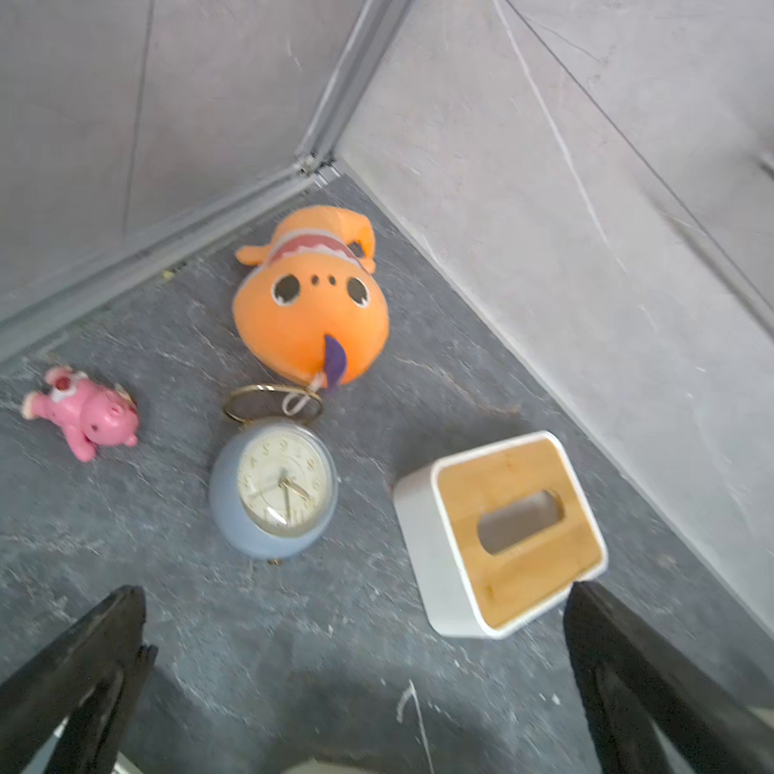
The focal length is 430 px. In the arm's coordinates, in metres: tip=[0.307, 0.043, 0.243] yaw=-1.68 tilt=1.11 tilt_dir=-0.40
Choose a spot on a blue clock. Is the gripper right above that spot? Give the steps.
Blue clock: pixel (273, 489)
Where the gripper would land: (171, 643)
Offset right in the image ~ 0.037 m
Offset up in the image ~ 0.081 m
Image right, in the arm's axes = (cos(yaw), sin(yaw)) = (cos(-1.68), sin(-1.68)) = (-0.109, -0.994)
Image up, in the arm's axes = (-sin(yaw), cos(yaw)) = (0.994, -0.109)
Move = offset right * image right + offset up * image up = 0.037 * (-0.109, -0.994) + 0.081 * (0.994, -0.109) = (0.076, -0.046) m
Target = tip + move = (0.307, 0.043) + (0.076, -0.046) = (0.383, -0.003) m
Distance to move = sqrt(0.076**2 + (-0.046)**2) = 0.089 m
Lined up (within 0.02 m)? 0.089 >= 0.02, so no
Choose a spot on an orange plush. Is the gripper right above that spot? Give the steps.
Orange plush: pixel (310, 301)
Where the gripper would land: (171, 643)
Offset right in the image ~ 0.036 m
Offset up in the image ~ 0.197 m
Image right, in the arm's axes = (cos(yaw), sin(yaw)) = (cos(-1.68), sin(-1.68)) = (-0.109, -0.994)
Image up, in the arm's axes = (-sin(yaw), cos(yaw)) = (0.994, -0.109)
Move = offset right * image right + offset up * image up = 0.036 * (-0.109, -0.994) + 0.197 * (0.994, -0.109) = (0.192, -0.057) m
Target = tip + move = (0.307, 0.043) + (0.192, -0.057) = (0.499, -0.014) m
Distance to move = sqrt(0.192**2 + (-0.057)**2) = 0.200 m
Lined up (within 0.02 m)? 0.200 >= 0.02, so no
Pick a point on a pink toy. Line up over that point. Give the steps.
Pink toy: pixel (82, 416)
Where the gripper would land: (171, 643)
Offset right in the image ~ -0.082 m
Offset up in the image ~ 0.112 m
Image right, in the arm's axes = (cos(yaw), sin(yaw)) = (cos(-1.68), sin(-1.68)) = (-0.109, -0.994)
Image up, in the arm's axes = (-sin(yaw), cos(yaw)) = (0.994, -0.109)
Move = offset right * image right + offset up * image up = -0.082 * (-0.109, -0.994) + 0.112 * (0.994, -0.109) = (0.120, 0.069) m
Target = tip + move = (0.307, 0.043) + (0.120, 0.069) = (0.427, 0.112) m
Distance to move = sqrt(0.120**2 + 0.069**2) = 0.138 m
Lined up before the move (within 0.02 m)? 0.138 >= 0.02, so no
